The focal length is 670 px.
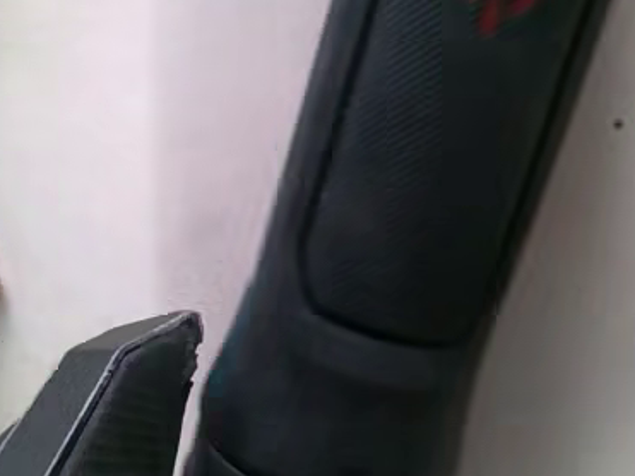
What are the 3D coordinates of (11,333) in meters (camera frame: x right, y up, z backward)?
(-0.060, -0.019, -0.136)

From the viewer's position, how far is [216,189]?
11.6cm

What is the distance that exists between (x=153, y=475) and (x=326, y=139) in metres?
0.048

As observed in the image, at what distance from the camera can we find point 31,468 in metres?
0.064

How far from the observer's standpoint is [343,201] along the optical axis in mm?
79

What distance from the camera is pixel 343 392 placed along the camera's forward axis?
0.082m

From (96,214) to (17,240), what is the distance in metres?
0.019

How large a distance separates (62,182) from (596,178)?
0.093 meters

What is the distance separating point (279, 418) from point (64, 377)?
1.00 inches

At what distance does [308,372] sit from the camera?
0.083 m

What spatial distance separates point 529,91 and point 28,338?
0.349 ft

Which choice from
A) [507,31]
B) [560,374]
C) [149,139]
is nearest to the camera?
[507,31]

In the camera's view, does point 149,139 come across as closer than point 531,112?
No

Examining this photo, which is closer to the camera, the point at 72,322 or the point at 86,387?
the point at 86,387

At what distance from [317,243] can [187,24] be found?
0.054m

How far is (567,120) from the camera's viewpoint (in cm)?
7.9

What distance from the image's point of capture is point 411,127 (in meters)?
0.075

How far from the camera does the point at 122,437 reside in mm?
76

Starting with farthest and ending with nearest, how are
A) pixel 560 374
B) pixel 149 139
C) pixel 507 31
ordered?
pixel 149 139 → pixel 560 374 → pixel 507 31

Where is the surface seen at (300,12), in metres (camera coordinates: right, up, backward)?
(-0.002, 0.034, -0.106)

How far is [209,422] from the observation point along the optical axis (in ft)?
0.289

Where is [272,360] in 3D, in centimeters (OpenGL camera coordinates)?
(-0.6, -1.6, -8.5)

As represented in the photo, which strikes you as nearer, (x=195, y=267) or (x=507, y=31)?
(x=507, y=31)
